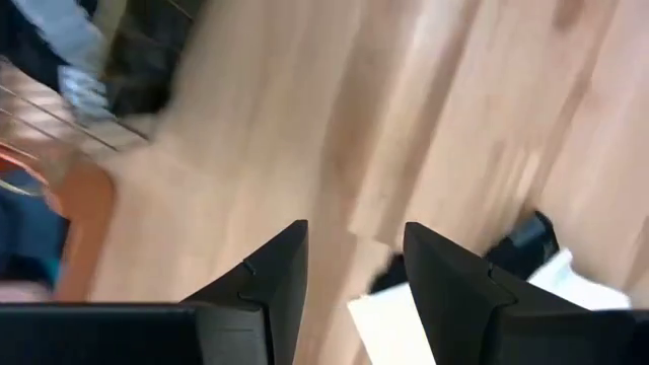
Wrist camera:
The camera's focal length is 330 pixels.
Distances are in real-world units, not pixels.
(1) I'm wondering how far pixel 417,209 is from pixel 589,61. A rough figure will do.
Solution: Around 0.18 m
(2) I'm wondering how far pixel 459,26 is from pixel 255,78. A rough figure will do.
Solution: Around 0.18 m
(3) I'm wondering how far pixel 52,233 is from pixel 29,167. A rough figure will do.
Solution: Around 0.06 m
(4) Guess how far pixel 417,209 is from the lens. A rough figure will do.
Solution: Around 0.29 m
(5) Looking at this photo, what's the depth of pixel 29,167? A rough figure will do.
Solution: Around 0.23 m
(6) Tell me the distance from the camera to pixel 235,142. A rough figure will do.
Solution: Around 0.30 m
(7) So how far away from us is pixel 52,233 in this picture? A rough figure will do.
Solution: Around 0.27 m
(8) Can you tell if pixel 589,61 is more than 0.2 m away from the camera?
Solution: Yes
